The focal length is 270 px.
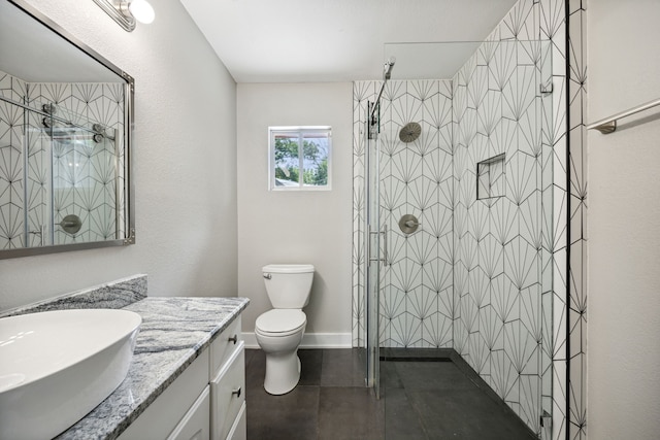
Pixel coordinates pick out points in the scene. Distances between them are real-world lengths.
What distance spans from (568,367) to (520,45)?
164 centimetres

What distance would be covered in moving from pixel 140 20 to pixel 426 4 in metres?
1.49

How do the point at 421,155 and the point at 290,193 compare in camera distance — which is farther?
the point at 290,193

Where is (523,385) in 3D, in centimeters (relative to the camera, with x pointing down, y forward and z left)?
(89, 144, -103)

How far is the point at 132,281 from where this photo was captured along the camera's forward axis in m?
1.14

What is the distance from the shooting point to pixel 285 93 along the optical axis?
250 cm

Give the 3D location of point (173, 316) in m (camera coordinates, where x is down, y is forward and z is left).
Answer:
(0.35, 0.97, 0.56)

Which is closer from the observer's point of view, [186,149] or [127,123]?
[127,123]

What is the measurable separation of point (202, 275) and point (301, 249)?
914 millimetres

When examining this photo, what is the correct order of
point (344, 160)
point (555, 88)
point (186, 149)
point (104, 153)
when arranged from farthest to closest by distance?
point (344, 160) → point (186, 149) → point (555, 88) → point (104, 153)

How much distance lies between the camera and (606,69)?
3.76ft

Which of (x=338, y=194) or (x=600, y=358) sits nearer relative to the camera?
(x=600, y=358)

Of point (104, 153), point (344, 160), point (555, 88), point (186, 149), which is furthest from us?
point (344, 160)

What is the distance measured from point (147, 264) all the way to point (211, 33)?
5.23ft

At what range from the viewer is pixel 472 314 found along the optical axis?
5.49 ft

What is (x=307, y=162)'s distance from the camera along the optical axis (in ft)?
8.54

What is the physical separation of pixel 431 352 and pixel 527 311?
2.05 feet

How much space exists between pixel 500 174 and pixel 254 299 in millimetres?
2199

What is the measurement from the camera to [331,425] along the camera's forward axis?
1.55m

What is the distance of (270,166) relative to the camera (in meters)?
2.56

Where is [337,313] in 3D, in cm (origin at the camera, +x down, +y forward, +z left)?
(88, 251, -7)

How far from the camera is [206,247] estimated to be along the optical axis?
1.90m

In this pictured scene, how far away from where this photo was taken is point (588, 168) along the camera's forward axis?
4.05 ft
